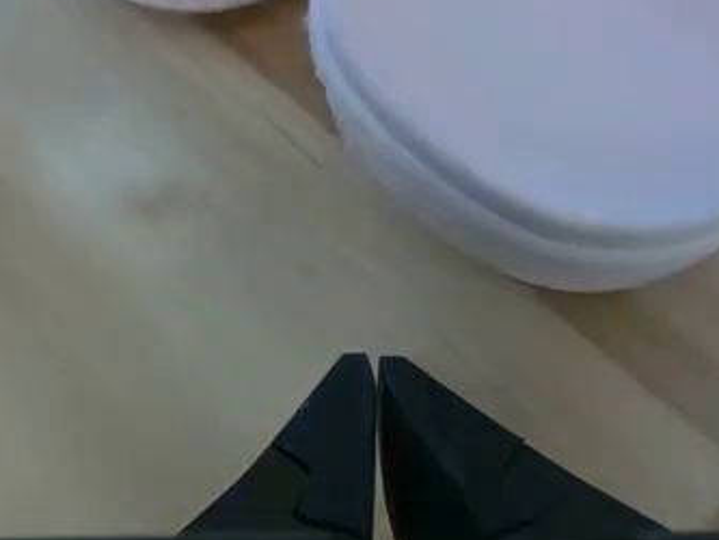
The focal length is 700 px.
<question>Which of the point at <327, 27> and the point at <65, 245> is the camera farther from?</question>
<answer>point at <65, 245></answer>
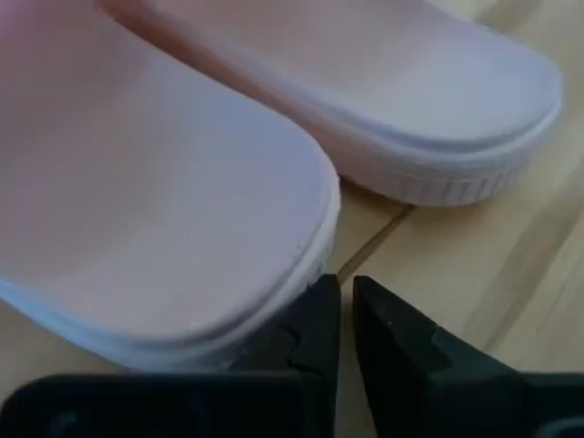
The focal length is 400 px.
<question>Which of the point at <501, 296> and the point at <240, 220> is the camera farther from?</question>
<answer>point at <501, 296></answer>
